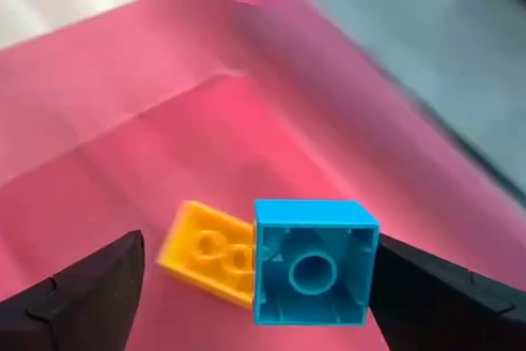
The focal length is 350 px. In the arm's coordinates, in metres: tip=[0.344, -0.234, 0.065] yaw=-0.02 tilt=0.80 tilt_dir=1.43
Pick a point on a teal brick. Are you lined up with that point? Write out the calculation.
Teal brick: pixel (315, 260)
Spot straight below the gripper: (258, 248)
Gap right in the image ≈ 0.013 m
Gap up in the image ≈ -0.007 m
Image right, in the arm's axes = (cos(yaw), sin(yaw)) = (cos(-0.02), sin(-0.02)) = (1.000, -0.020)
Image up, in the arm's axes = (-sin(yaw), cos(yaw)) = (0.020, 1.000)
Move = gap right × image right + gap up × image up = 0.013 × (1.000, -0.020) + (-0.007) × (0.020, 1.000) = (0.013, -0.007) m
Target = tip + move = (0.344, -0.234) + (0.013, -0.007) = (0.357, -0.241) m
Distance to move = √(0.013² + (-0.007)²) = 0.015 m
Lined up (within 0.02 m)? 0.015 < 0.02, so yes
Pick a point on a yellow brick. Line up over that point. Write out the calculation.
Yellow brick: pixel (209, 254)
Spot straight below the gripper: (258, 248)
Gap right in the image ≈ -0.012 m
Gap up in the image ≈ 0.010 m
Image right, in the arm's axes = (cos(yaw), sin(yaw)) = (cos(-0.02), sin(-0.02)) = (1.000, -0.020)
Image up, in the arm's axes = (-sin(yaw), cos(yaw)) = (0.020, 1.000)
Move = gap right × image right + gap up × image up = -0.012 × (1.000, -0.020) + 0.010 × (0.020, 1.000) = (-0.012, 0.010) m
Target = tip + move = (0.344, -0.234) + (-0.012, 0.010) = (0.332, -0.224) m
Distance to move = √((-0.012)² + 0.010²) = 0.016 m
Lined up already (within 0.02 m)? 0.016 < 0.02, so yes
